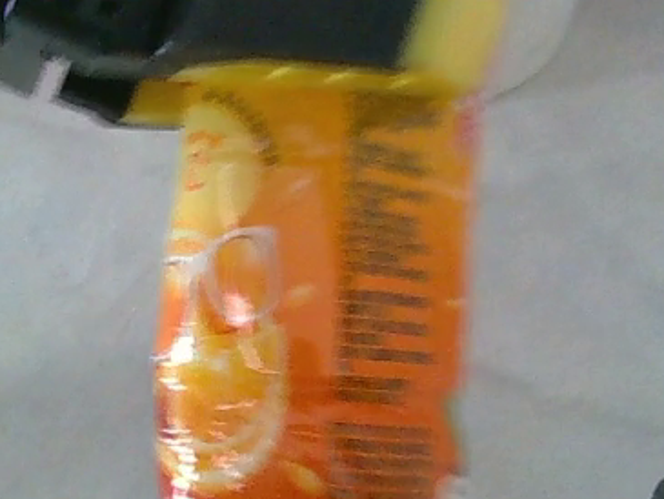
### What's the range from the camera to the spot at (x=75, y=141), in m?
0.459 m

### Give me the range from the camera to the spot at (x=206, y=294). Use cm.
13.1 cm

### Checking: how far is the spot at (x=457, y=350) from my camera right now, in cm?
13.9 cm

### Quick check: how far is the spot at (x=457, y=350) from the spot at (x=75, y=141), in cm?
38.4 cm

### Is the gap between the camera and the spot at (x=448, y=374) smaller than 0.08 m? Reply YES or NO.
NO

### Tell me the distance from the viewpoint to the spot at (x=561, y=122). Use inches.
18.2 in

